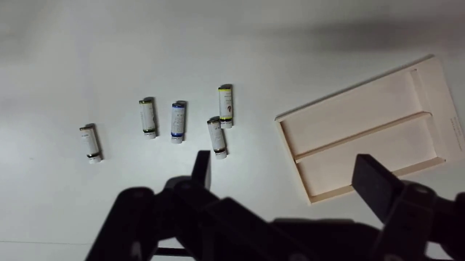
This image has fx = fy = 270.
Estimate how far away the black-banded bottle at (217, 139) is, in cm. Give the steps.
Physical span ≈ 8.7 cm
Edge pixels: (212, 117), (222, 159)
Span in the image = √((222 − 212)² + (159 − 117)²) = 43 px
Depth = focal length × physical span / span in the image = 270 × 8.7 / 43 = 54.6 cm
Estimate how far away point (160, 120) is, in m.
0.538
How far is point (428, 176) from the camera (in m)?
0.503
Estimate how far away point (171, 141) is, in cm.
54.4
